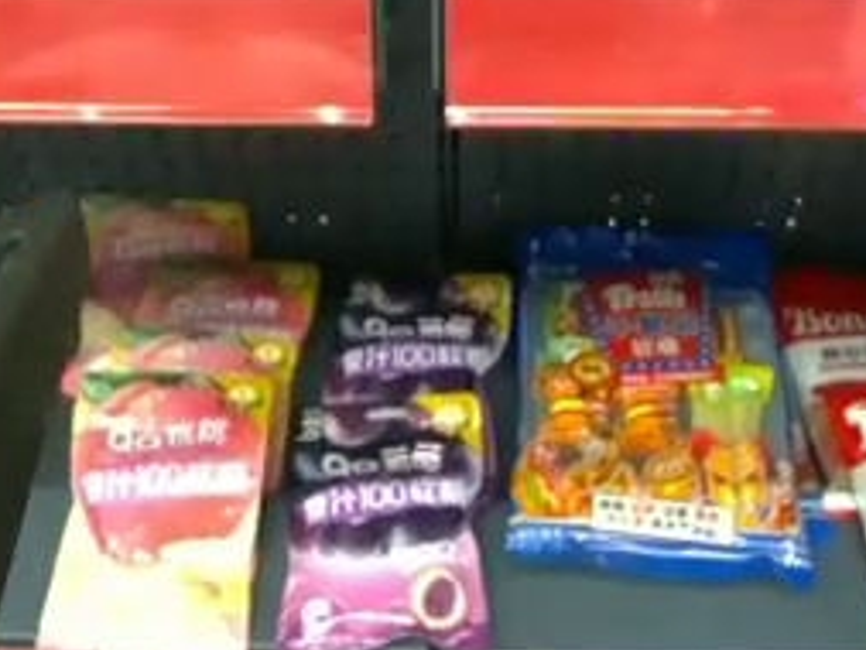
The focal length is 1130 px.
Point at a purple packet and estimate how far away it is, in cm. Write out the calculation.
Pixel: (388, 487)
Edges: (293, 528), (471, 525)
Span in pixels = sqrt((471 - 293)^2 + (528 - 525)^2) = 178 px
Physical span ≈ 9.7 cm
Distance = focal length * physical span / span in pixels = 1130 * 9.7 / 178 = 61.6 cm
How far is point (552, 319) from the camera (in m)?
0.68
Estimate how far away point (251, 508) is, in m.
0.61
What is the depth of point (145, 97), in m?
0.29
